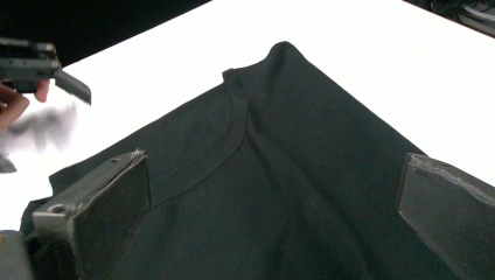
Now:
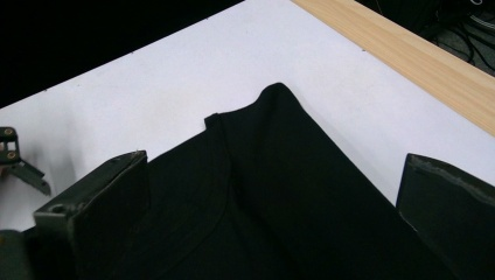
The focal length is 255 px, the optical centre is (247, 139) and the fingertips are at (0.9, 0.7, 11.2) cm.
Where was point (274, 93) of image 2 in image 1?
[281, 50]
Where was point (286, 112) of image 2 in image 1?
[293, 64]
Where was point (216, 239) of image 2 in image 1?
[238, 158]
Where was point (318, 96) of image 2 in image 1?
[325, 51]
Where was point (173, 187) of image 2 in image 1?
[198, 124]
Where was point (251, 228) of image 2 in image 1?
[268, 147]
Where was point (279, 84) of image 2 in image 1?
[285, 42]
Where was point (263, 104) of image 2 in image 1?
[272, 59]
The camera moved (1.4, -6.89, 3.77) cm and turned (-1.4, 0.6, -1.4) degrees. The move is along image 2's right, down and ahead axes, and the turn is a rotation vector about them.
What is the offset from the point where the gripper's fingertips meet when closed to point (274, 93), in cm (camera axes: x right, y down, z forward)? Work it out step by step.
In image 1: (281, 50)
Lens distortion: small
Corrected for the turn = (281, 50) rotated by (1.4, -0.6, 1.4) degrees = (281, 44)
Disparity in y = 44 - 93 = -49 px
Pixels from centre = 44 - 139 = -95 px
Depth = (focal length · move down - pixels from centre · move ahead) / disparity = (255 · (-6.89) - (-95) · 3.77) / (-49) = (-1756.95 - (-358.15)) / (-49) = -1398.8 / (-49) = 28.5 cm
Right of the camera = (x - centre x) · depth / focal length = (274 - 247) · 28.5 / 255 = 3.0 cm
Down from the camera = (y - centre y) · depth / focal length = (93 - 139) · 28.5 / 255 = -5.1 cm
Offset = (right, down, depth) - fingertips = (3.0, -5.1, 28.5) - (0.9, 0.7, 11.2) = (2.1, -5.8, 17.3) cm
Between the fingers? no
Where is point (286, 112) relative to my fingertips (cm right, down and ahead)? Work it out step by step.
In image 1: (293, 64)
Lens distortion: small
Corrected for the turn = (293, 64) rotated by (1.4, -0.6, 1.4) degrees = (292, 58)
Disparity in y = 58 - 112 = -54 px
Pixels from centre = 58 - 139 = -81 px
Depth = (focal length · move down - pixels from centre · move ahead) / disparity = (255 · (-6.89) - (-81) · 3.77) / (-54) = (-1756.95 - (-305.37)) / (-54) = -1451.58 / (-54) = 26.9 cm
Right of the camera = (x - centre x) · depth / focal length = (286 - 247) · 26.9 / 255 = 4.1 cm
Down from the camera = (y - centre y) · depth / focal length = (112 - 139) · 26.9 / 255 = -2.8 cm
Offset = (right, down, depth) - fingertips = (4.1, -2.8, 26.9) - (0.9, 0.7, 11.2) = (3.2, -3.5, 15.7) cm
Between the fingers? no
